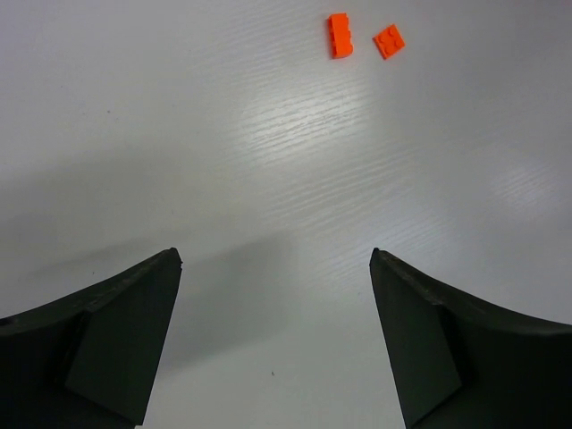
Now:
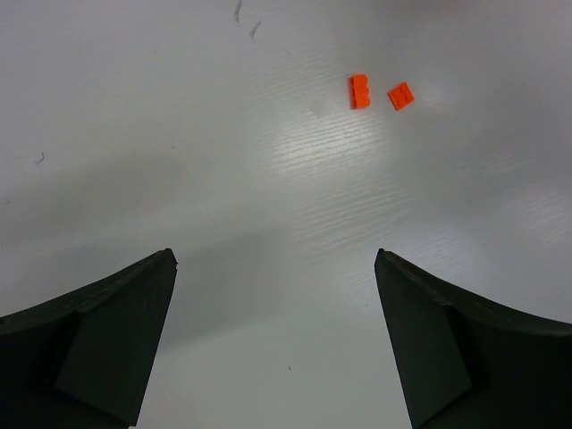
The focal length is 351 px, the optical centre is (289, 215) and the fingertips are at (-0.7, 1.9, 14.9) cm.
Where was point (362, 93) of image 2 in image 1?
[343, 38]
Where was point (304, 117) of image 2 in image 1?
[276, 71]
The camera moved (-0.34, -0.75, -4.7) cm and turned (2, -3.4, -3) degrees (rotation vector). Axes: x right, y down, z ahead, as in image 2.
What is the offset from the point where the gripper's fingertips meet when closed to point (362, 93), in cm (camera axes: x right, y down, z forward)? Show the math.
In image 1: (343, 38)
Lens distortion: small
With the camera's turn undone = (343, 38) rotated by (-2, 3.4, 3) degrees = (372, 55)
Disparity in y = 55 - 93 = -38 px
Pixels from centre = 55 - 215 = -160 px
Depth = (focal length · move down - pixels from centre · move ahead) / disparity = (351 · (-0.75) - (-160) · (-4.7)) / (-38) = (-263.25 - 752) / (-38) = -1015.25 / (-38) = 26.7 cm
Right of the camera = (x - centre x) · depth / focal length = (362 - 289) · 26.7 / 351 = 5.6 cm
Down from the camera = (y - centre y) · depth / focal length = (93 - 215) · 26.7 / 351 = -9.3 cm
From the fingertips = (right, down, depth) - fingertips = (5.6, -9.3, 26.7) - (-0.7, 1.9, 14.9) = (6.3, -11.2, 11.8) cm
Would closing now pinch that exact spot? no
